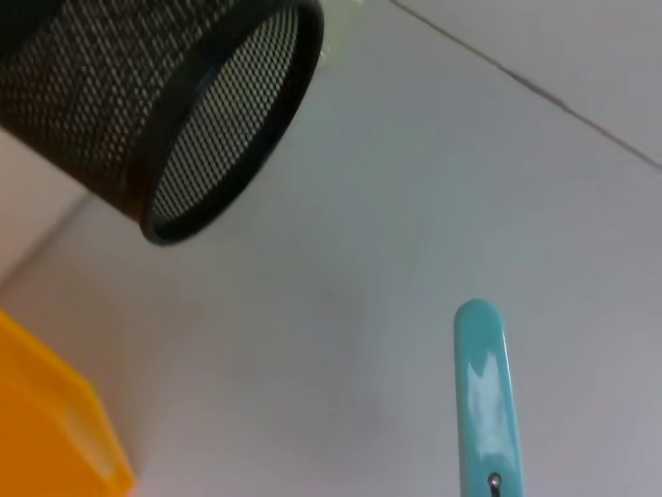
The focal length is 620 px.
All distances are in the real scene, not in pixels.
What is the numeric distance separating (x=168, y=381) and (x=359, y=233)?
13.6cm

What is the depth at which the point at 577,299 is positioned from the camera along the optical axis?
0.38m

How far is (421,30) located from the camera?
42.8cm

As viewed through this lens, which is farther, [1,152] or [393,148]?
[393,148]

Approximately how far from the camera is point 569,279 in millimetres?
379

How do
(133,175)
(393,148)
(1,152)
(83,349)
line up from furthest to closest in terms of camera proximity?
(393,148) > (83,349) > (1,152) > (133,175)

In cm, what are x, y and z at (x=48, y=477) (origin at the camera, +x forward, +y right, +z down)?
(31.0, -14.2, 11.2)

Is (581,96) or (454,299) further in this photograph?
(581,96)

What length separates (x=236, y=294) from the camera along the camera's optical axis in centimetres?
35.3

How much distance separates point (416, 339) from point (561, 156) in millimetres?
156

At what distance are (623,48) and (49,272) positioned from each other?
398 millimetres

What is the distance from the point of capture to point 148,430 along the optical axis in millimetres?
325

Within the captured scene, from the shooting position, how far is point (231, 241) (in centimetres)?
36.3

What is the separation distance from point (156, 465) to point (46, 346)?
86 mm

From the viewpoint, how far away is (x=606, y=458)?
347 mm

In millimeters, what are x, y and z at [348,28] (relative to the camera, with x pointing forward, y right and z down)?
(394, 6, -139)

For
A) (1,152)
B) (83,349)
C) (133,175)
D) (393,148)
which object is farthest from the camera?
(393,148)

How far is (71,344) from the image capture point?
336 millimetres

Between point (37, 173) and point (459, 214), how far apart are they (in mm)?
233

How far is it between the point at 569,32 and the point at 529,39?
1.21 inches

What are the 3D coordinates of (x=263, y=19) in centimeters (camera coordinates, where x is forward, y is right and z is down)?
(15.1, -1.8, -5.5)

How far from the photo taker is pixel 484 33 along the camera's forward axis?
17.02 inches
